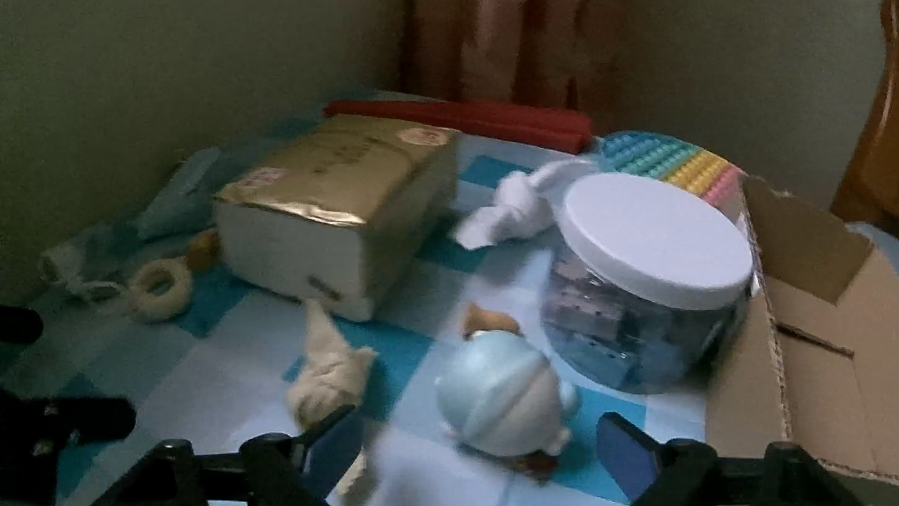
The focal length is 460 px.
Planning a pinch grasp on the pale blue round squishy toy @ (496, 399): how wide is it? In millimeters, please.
50 mm
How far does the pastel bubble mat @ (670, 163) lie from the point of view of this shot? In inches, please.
16.6 in
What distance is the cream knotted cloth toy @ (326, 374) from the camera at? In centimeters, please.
17.1 cm
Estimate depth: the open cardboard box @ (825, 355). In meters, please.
0.247 m
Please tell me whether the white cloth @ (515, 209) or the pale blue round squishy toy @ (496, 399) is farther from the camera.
the white cloth
